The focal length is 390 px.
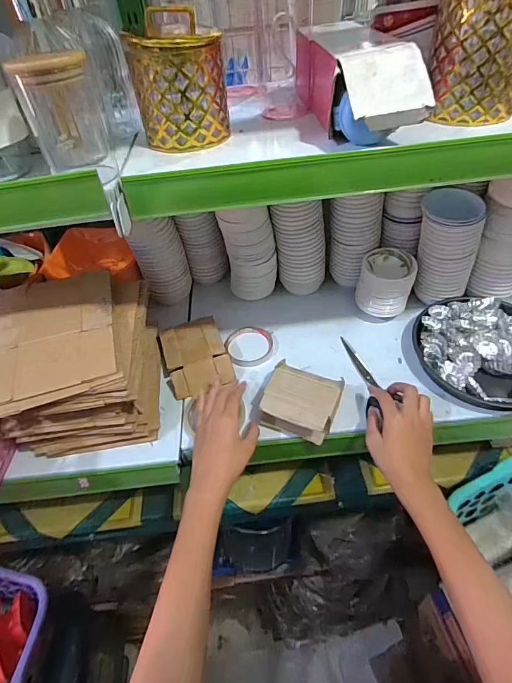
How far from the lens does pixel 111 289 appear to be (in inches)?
22.62

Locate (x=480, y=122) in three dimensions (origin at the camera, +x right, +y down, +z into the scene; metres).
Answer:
(0.241, -0.237, 0.399)

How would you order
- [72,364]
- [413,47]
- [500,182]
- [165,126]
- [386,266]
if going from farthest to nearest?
1. [386,266]
2. [500,182]
3. [72,364]
4. [165,126]
5. [413,47]

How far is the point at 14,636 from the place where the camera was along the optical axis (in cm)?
67.0

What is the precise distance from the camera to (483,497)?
626 millimetres

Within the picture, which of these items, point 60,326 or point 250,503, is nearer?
point 60,326

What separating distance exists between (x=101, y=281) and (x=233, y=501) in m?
0.41

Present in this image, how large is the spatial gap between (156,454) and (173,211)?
348mm

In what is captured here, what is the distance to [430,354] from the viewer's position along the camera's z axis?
631 mm

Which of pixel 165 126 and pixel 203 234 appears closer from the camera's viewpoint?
pixel 165 126

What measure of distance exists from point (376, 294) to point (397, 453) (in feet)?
0.98

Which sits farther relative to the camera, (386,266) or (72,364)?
(386,266)

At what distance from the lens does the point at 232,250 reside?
68.8 cm

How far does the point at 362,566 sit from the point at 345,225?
70.5cm

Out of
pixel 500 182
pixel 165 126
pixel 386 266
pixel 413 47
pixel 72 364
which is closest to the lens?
pixel 413 47

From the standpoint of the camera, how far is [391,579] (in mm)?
1087

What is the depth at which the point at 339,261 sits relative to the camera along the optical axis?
731mm

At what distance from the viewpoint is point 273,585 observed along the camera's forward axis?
1139 mm

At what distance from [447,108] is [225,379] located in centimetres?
46.4

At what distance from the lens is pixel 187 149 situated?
16.08 inches

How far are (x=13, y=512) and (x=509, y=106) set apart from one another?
90.3cm

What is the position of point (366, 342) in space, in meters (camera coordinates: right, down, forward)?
(0.194, -0.003, 0.691)

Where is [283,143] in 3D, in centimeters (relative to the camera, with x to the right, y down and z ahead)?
(3.0, -22.1, 41.1)
